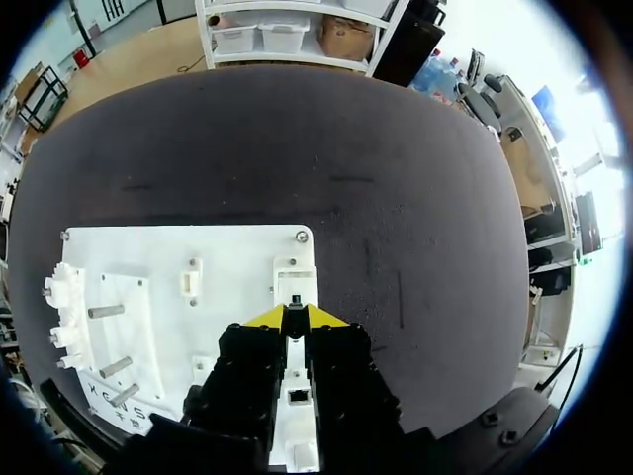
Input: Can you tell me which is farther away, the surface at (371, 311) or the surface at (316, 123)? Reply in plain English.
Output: Given the surface at (371, 311) and the surface at (316, 123), the farther one from the lens is the surface at (316, 123).
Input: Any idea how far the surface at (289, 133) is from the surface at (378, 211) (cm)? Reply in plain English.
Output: The distance separating the surface at (289, 133) and the surface at (378, 211) is roughly 11.5 cm.
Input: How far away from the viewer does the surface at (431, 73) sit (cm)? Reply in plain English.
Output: The z-distance from the camera to the surface at (431, 73) is 100.1 cm.
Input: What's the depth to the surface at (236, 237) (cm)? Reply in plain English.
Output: The camera sees the surface at (236, 237) at a depth of 15.6 cm.
